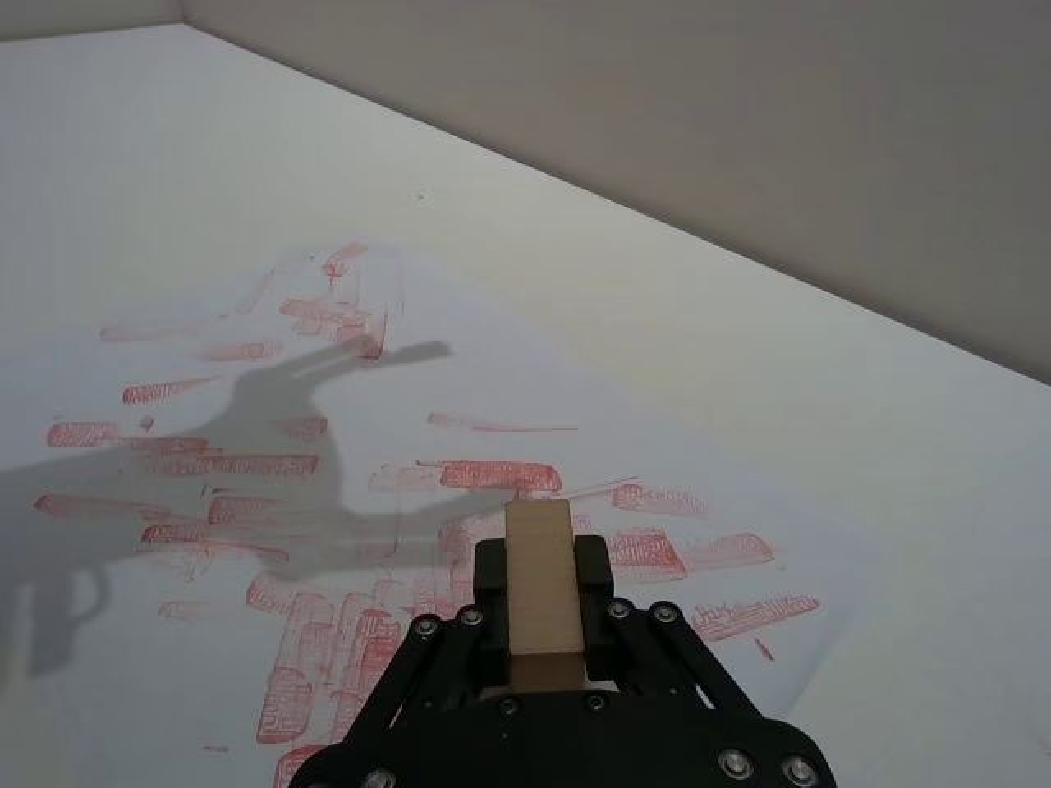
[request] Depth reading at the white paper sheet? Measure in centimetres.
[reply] About 22 centimeters.
